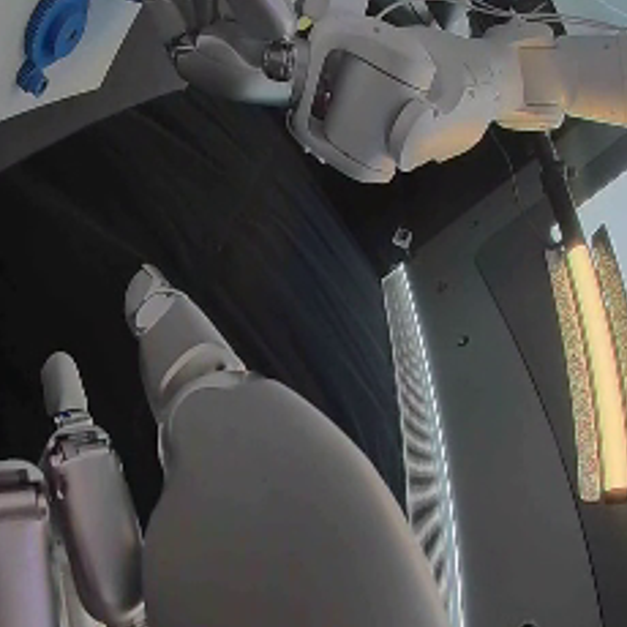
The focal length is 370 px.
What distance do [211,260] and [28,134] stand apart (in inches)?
35.25

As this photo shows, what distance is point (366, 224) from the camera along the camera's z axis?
2.997 metres

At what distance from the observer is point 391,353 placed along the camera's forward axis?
259.7 cm

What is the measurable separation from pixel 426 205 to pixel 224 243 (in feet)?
6.869

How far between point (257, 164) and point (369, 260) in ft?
4.586

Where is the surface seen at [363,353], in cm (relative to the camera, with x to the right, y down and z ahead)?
(28.1, 16.7, 210.3)

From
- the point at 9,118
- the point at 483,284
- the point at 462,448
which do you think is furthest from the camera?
the point at 483,284

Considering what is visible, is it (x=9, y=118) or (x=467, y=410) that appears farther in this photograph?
(x=467, y=410)

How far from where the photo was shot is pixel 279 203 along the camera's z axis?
195.3 centimetres

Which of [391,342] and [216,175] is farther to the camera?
[391,342]

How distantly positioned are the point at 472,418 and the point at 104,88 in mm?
1868

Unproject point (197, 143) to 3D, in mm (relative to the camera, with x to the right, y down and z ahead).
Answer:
(-444, -593, 1488)

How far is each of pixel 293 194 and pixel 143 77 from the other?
5.601 feet

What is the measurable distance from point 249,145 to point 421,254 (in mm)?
1620

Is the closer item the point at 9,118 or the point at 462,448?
the point at 9,118

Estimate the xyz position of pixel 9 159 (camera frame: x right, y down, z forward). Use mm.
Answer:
(-296, -153, 292)

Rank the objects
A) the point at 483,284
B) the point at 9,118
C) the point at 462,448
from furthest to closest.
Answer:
the point at 483,284 → the point at 462,448 → the point at 9,118

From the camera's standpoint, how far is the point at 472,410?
1.846 meters

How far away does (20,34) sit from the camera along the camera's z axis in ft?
0.617

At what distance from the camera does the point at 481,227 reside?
2.716 meters

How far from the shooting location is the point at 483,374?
76.29 inches

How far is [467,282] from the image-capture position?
2.479 m

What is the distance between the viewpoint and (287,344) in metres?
1.401
